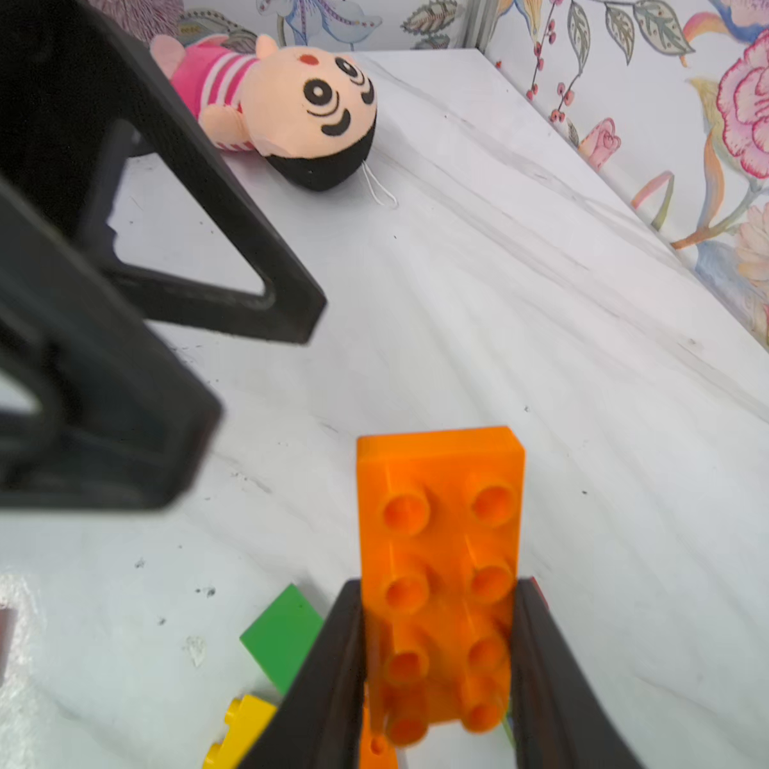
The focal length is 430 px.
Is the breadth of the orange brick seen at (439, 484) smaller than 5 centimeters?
Yes.
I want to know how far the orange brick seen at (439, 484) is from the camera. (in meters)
0.08 meters.
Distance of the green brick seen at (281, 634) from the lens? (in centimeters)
21 centimeters.
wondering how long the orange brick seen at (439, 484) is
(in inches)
2 inches.
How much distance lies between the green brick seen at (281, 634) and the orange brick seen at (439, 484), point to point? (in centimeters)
18 centimeters.
